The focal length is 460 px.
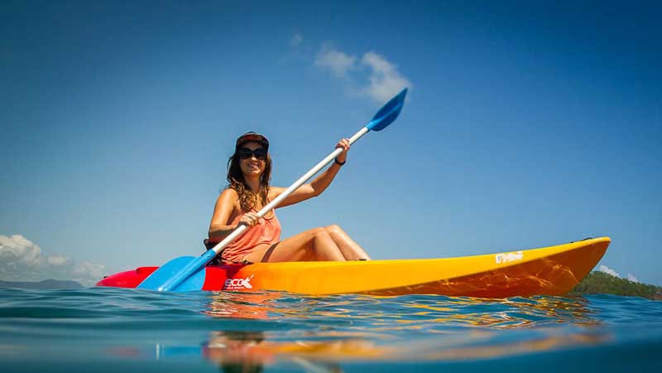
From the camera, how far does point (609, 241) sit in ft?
10.7

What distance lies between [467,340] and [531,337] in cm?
25

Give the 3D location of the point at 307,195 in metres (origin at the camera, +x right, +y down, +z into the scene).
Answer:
(-0.26, 0.10, 5.03)

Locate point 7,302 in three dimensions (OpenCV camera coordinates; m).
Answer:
(-1.87, 0.67, 2.63)

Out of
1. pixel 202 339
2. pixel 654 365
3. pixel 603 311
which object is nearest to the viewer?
pixel 654 365

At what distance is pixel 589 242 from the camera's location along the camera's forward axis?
3.25m

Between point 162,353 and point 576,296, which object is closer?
point 162,353

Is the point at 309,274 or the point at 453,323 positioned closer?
the point at 453,323

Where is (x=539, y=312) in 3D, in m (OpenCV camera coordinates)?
(1.24, 0.75, 2.70)

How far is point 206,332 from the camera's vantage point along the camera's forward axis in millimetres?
1764

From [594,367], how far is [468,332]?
0.67 meters

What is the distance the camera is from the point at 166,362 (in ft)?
4.09

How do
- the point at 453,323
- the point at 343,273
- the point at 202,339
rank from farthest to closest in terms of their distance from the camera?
the point at 343,273, the point at 453,323, the point at 202,339

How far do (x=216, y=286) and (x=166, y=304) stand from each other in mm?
1363

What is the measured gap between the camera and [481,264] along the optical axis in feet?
11.3

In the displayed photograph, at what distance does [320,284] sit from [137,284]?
6.13 feet

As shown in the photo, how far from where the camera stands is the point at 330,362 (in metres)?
1.22

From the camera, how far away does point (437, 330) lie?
1966 mm

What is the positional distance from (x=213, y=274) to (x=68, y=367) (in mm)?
3082

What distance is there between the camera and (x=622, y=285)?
990 centimetres

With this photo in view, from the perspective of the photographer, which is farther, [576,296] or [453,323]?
[576,296]

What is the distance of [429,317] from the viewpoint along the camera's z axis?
245 centimetres

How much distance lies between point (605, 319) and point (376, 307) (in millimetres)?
1298
